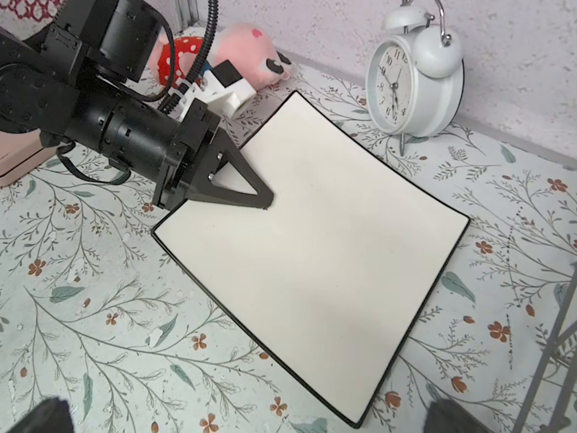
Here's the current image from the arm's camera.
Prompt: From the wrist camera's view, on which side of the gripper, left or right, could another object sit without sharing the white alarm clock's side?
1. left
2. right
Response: 1

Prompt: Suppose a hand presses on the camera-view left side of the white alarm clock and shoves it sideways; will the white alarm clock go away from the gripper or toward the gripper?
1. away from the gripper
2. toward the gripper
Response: 1

